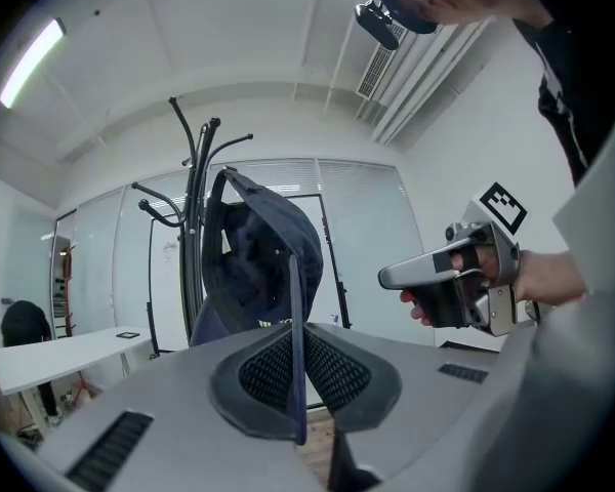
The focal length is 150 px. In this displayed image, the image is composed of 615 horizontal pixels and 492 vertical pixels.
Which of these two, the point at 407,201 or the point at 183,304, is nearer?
the point at 183,304

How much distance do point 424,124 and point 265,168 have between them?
2042 millimetres

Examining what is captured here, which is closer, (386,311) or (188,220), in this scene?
(188,220)

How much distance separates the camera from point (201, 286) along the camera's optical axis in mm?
298

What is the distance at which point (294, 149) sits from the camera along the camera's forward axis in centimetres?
148.0

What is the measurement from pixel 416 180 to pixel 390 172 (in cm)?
39.9

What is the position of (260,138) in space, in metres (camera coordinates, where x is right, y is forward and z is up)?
(-0.496, 1.433, 1.164)

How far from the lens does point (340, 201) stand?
1452mm

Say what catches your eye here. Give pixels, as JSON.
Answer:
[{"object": "thin brim", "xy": [294, 291]}]

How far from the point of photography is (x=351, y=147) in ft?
5.388

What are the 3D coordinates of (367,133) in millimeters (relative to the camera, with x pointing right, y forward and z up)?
(829, 1772, 1531)

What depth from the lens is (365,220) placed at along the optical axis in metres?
1.459

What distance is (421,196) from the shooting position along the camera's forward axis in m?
1.671

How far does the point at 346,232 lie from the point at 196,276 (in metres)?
1.273

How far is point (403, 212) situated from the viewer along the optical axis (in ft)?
5.223

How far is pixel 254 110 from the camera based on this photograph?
1513 mm

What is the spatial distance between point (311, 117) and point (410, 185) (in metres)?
1.531

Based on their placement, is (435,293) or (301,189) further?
(301,189)
